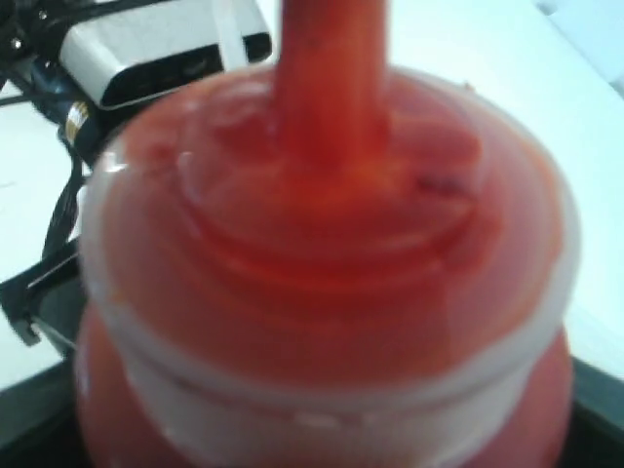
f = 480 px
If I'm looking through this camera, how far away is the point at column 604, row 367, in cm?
32.1 centimeters.
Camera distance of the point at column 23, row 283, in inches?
7.1 inches.
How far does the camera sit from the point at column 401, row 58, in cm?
57.8 centimeters.
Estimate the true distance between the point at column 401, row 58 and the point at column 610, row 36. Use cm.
22.0 centimeters.
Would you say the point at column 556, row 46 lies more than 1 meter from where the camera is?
No.
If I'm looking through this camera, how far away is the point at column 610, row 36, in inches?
20.3 inches.
